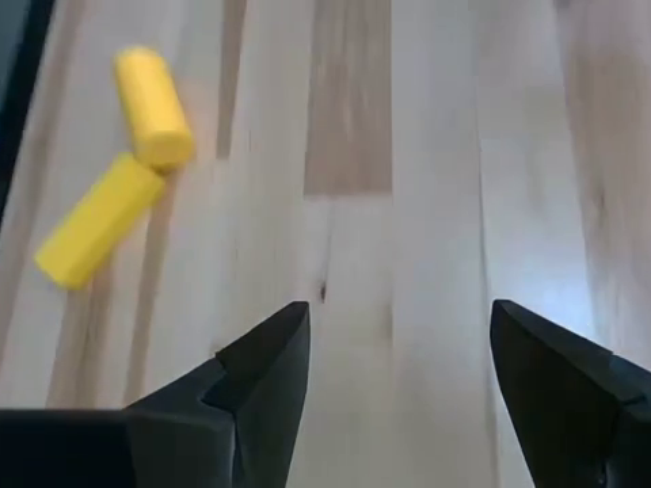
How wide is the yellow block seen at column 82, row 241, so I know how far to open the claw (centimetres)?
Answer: 3 cm
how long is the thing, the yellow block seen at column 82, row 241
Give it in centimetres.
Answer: 7 cm
